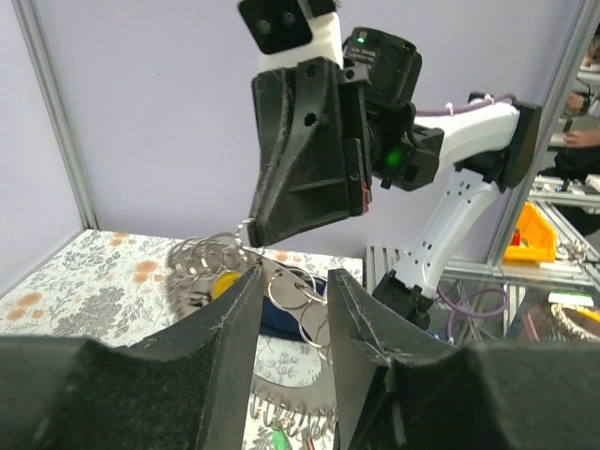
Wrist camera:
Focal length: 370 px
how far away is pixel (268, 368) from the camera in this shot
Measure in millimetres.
591
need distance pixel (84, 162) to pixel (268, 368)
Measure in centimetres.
68.5
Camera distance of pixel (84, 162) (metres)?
0.887
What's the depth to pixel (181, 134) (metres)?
0.815
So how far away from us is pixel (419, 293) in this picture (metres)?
0.530
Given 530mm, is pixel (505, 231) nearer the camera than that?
Nope.
